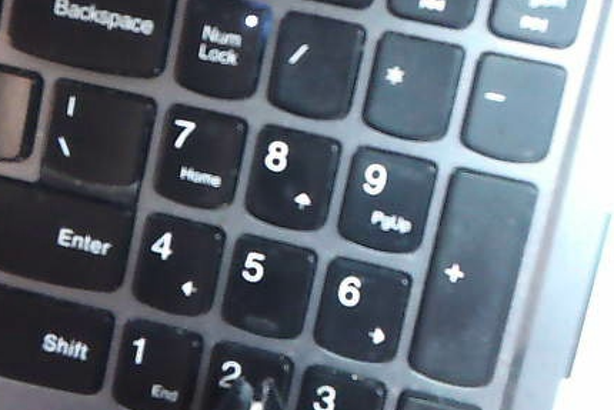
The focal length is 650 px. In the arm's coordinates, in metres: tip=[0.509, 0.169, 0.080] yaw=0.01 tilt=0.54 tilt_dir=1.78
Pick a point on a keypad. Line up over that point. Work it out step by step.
Keypad: at (273, 220)
Where the gripper would land: (265, 354)
Error right in the image ≈ 0.001 m
Error up in the image ≈ 0.023 m
Image right, in the arm's axes = (cos(yaw), sin(yaw)) = (cos(0.01), sin(0.01)) = (1.000, 0.010)
Image up, in the arm's axes = (-sin(yaw), cos(yaw)) = (-0.010, 1.000)
Move = error right × image right + error up × image up = 0.001 × (1.000, 0.010) + 0.023 × (-0.010, 1.000) = (0.001, 0.023) m
Target = tip + move = (0.509, 0.169) + (0.001, 0.023) = (0.510, 0.192) m
Distance to move = √(0.001² + 0.023²) = 0.023 m
Lined up before moving (within 0.02 m)? 0.023 ≥ 0.02, so no
